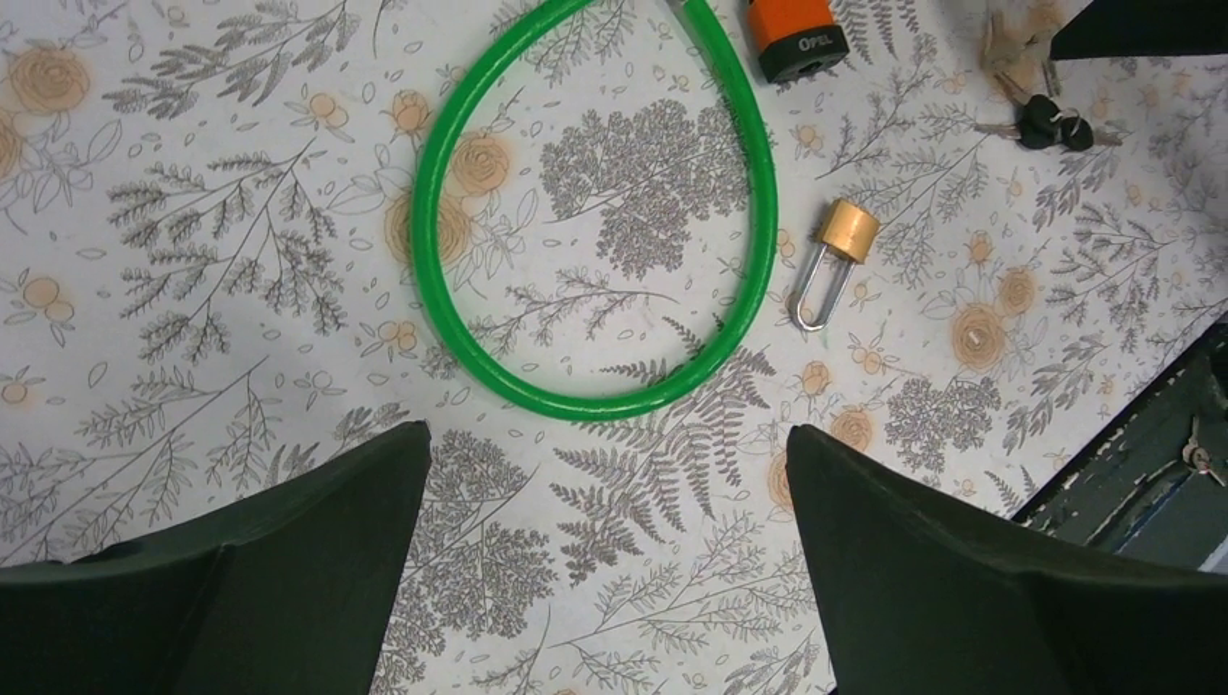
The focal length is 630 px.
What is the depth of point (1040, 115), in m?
0.38
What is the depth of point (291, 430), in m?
0.28
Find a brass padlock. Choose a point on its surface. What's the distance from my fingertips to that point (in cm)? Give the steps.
Where the fingertips would meet: at (608, 432), depth ≈ 14.9 cm
Brass padlock: at (846, 235), depth ≈ 34.0 cm
Forward = object depth - fingertip depth = 34.0 - 14.9 = 19.1 cm
Right of the fingertips ≈ 12.8 cm
Down from the fingertips ≈ -8.4 cm
Total distance = √(forward² + right² + down²) = √(19.1² + 12.8² + (-8.4)²) = 24.5 cm
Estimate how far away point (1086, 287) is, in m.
0.40
